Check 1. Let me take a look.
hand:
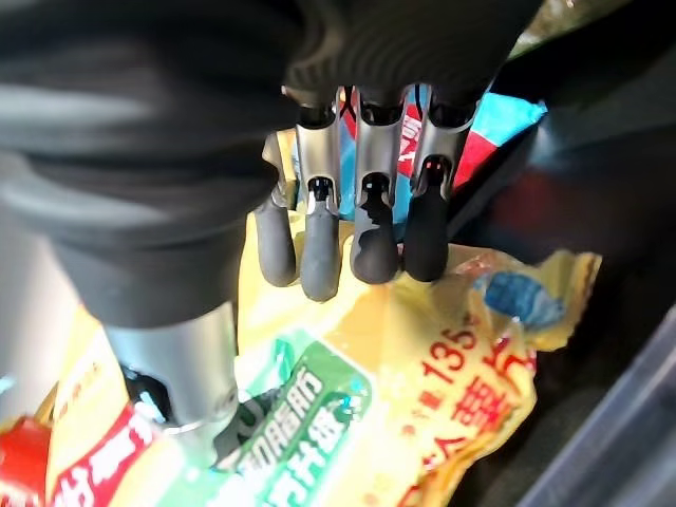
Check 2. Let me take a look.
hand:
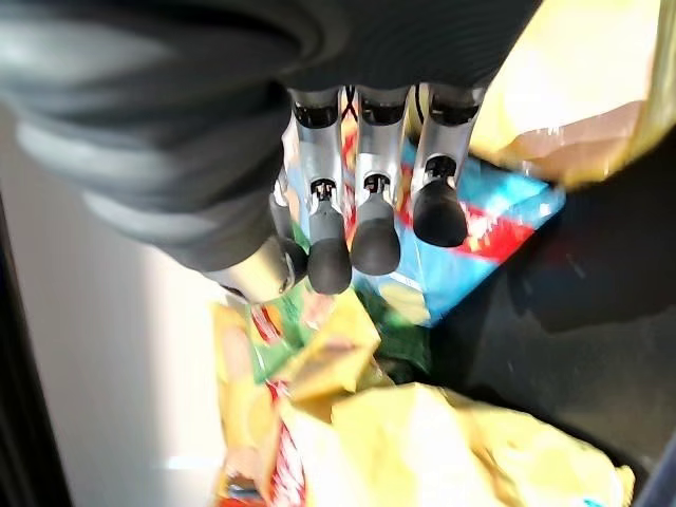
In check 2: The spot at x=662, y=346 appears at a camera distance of 0.102 m.
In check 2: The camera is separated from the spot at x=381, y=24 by 0.054 m.
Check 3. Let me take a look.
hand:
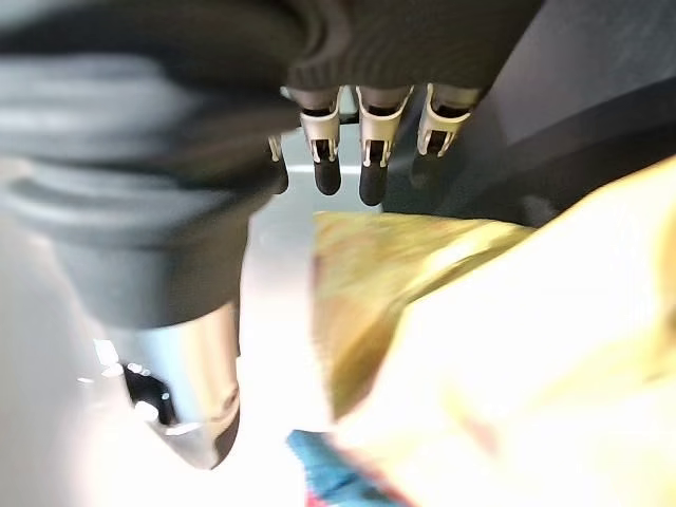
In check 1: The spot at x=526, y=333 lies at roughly 0.107 m from the camera.
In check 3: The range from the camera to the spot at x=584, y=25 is 0.150 m.
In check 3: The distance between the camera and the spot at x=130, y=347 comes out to 0.066 m.
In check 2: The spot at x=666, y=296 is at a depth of 0.103 m.
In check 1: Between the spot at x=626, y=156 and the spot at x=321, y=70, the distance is 0.127 m.
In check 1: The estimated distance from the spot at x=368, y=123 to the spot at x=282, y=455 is 0.115 m.
